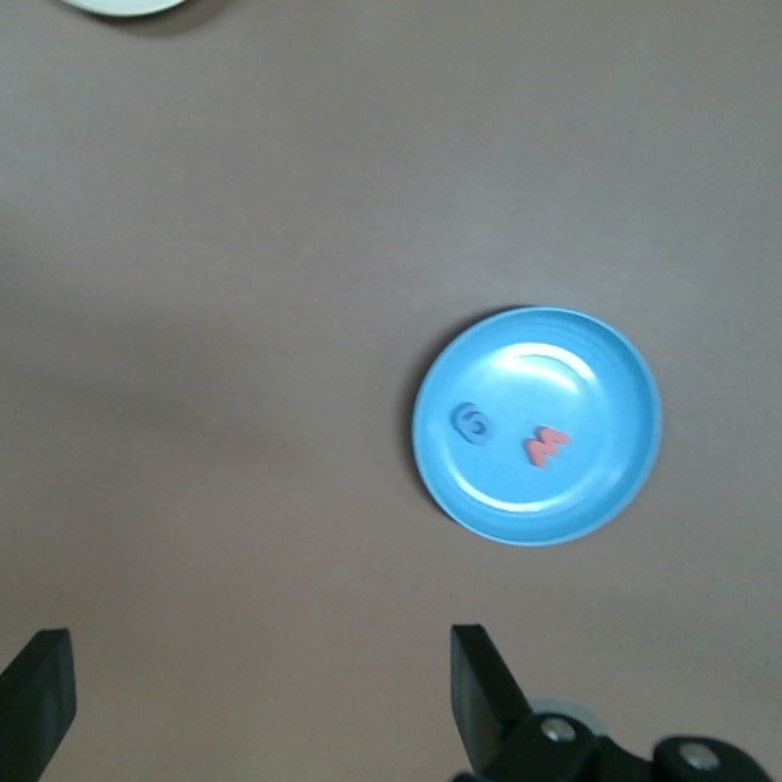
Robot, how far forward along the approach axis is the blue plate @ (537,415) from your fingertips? About 36.8 centimetres
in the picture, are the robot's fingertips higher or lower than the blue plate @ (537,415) Lower
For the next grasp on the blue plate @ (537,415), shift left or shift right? Right
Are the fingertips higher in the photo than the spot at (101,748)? Yes
